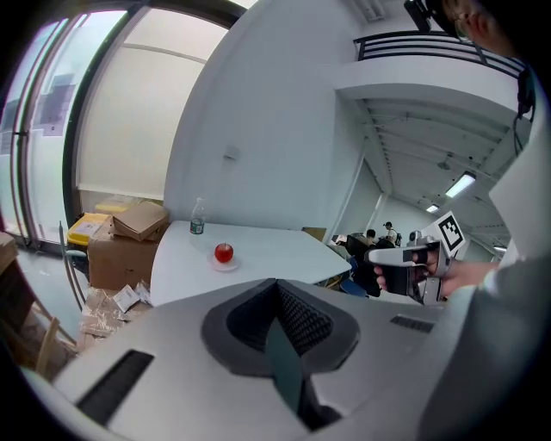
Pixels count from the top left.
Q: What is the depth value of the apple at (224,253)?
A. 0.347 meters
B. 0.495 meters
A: B
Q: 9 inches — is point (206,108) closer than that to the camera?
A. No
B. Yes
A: A
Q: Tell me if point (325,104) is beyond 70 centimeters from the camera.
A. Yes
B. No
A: A
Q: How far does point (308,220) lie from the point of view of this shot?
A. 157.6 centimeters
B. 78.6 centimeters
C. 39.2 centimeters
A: A
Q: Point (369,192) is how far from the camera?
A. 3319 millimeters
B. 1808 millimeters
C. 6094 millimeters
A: A
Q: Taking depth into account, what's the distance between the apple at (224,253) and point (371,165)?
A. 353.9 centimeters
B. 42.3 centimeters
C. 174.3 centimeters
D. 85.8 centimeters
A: A
